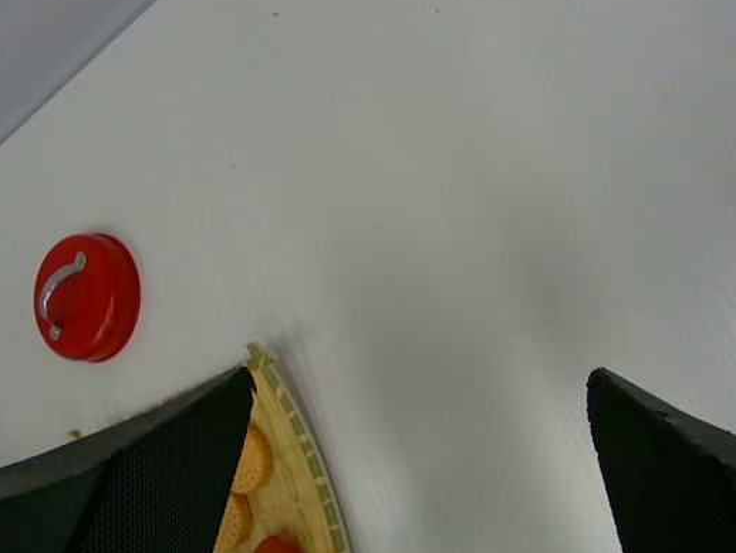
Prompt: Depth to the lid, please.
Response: 44 centimetres, roughly.

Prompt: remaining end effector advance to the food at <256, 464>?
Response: Roughly 8 centimetres.

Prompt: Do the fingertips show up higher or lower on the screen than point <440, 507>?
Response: The fingertips are higher in the shot.

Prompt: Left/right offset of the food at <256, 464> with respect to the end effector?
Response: 11 centimetres to the left, approximately.

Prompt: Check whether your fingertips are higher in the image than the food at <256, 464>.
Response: Yes.

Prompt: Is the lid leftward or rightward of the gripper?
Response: The answer is left.

